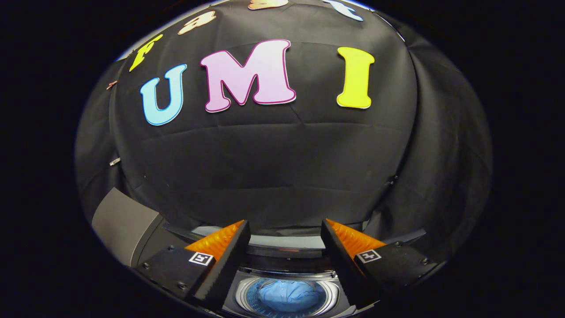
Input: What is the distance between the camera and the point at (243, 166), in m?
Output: 0.609 metres.
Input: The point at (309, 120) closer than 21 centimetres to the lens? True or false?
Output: False.
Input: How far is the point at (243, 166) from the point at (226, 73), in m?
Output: 0.448 metres.
